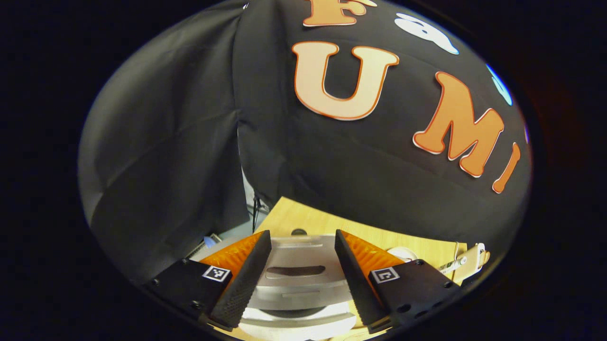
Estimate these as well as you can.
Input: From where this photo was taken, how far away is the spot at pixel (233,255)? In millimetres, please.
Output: 90
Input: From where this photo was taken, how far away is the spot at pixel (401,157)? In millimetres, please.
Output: 406
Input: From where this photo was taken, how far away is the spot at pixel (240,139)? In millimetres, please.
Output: 727
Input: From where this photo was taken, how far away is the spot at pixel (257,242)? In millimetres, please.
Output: 116
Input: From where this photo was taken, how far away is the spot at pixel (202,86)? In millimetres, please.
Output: 384
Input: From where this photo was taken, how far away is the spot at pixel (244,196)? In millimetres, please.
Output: 1030
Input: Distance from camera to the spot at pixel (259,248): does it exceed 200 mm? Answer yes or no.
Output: no
